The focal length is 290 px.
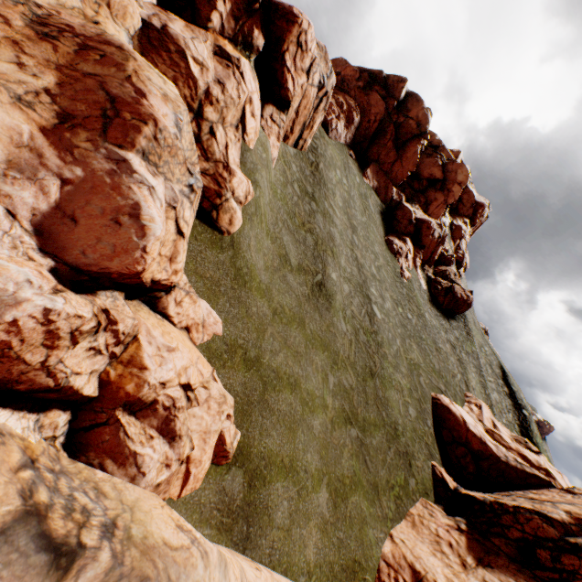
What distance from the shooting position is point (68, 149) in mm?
5980

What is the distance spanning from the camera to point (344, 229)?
26.0 meters

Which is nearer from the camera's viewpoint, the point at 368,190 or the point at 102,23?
the point at 102,23

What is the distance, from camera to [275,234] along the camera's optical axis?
16812 mm

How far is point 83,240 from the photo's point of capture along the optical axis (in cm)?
585

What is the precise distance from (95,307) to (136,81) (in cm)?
546

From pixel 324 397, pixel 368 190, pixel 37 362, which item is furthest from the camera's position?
pixel 368 190

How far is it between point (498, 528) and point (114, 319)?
23.2 metres

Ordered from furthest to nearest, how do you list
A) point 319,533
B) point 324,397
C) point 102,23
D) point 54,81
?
point 324,397
point 319,533
point 102,23
point 54,81

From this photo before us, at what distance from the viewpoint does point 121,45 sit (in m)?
7.33

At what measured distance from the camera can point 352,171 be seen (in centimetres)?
3340

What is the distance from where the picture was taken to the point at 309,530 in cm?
1242

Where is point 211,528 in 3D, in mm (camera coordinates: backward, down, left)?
(-9401, 7619, 2539)

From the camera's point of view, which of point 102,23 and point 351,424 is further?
point 351,424

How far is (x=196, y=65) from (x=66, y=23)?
4.94 m

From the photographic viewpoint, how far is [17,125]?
18.2 ft

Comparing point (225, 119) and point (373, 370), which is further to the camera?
point (373, 370)

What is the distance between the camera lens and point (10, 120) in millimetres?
5484

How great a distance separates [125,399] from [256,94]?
15255 millimetres

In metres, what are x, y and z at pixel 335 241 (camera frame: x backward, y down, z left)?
(-23.15, -3.95, -3.51)

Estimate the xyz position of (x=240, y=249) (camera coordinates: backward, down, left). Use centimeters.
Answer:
(-1323, -188, 229)

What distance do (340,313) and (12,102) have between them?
18.6m

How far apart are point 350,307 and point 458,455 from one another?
51.2ft
